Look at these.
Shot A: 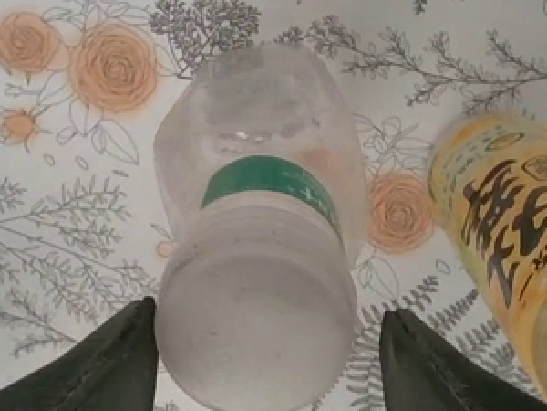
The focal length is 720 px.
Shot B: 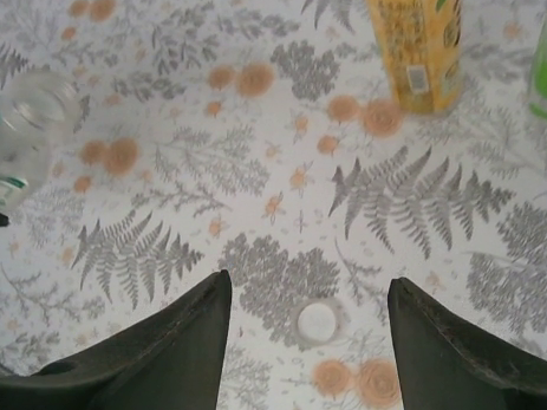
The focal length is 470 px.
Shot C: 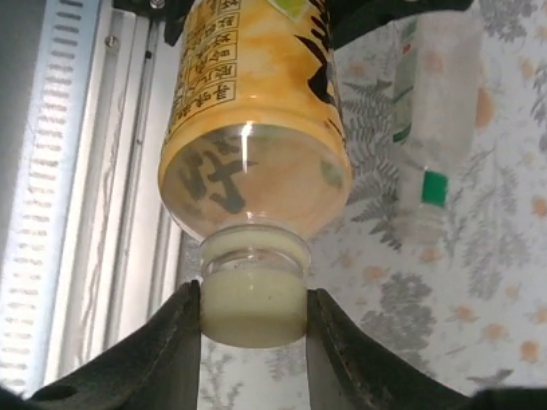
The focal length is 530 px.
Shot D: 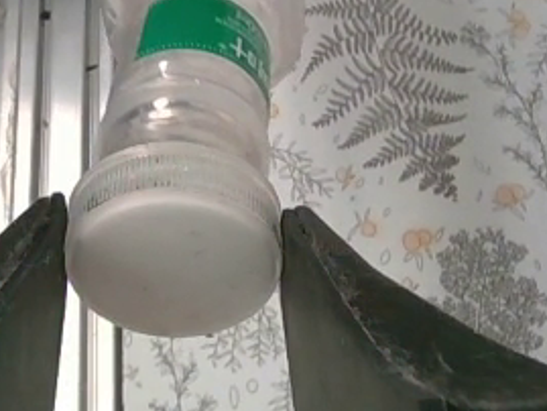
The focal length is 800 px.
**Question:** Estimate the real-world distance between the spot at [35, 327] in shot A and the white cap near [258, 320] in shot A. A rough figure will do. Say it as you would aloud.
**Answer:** Two hundred sixty-two millimetres.

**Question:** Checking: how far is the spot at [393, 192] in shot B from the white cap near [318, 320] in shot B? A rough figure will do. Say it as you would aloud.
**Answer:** One hundred thirty-one millimetres.

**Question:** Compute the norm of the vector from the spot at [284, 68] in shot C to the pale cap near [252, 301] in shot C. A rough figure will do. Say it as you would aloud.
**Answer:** Seventy-three millimetres.

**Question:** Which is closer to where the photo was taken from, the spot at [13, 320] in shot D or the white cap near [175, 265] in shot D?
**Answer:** The spot at [13, 320] in shot D.

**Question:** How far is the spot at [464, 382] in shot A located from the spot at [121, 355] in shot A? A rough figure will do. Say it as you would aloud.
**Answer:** Fifty-two millimetres.

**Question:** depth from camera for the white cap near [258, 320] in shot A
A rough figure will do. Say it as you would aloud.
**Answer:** One hundred thirty-seven millimetres.

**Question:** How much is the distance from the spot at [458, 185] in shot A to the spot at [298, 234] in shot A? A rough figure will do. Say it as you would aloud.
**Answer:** One hundred forty-four millimetres.

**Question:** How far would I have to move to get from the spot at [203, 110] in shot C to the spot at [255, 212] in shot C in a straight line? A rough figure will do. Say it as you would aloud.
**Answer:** Thirty-four millimetres.

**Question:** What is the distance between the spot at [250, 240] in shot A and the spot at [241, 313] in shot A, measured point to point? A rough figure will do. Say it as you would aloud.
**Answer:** Fourteen millimetres.

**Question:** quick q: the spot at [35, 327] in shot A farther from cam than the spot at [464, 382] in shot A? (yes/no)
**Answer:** Yes.

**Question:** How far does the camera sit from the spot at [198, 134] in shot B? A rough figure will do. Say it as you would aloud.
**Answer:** Five hundred seven millimetres.

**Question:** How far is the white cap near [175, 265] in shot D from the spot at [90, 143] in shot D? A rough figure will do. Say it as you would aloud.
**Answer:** Three hundred forty-three millimetres.

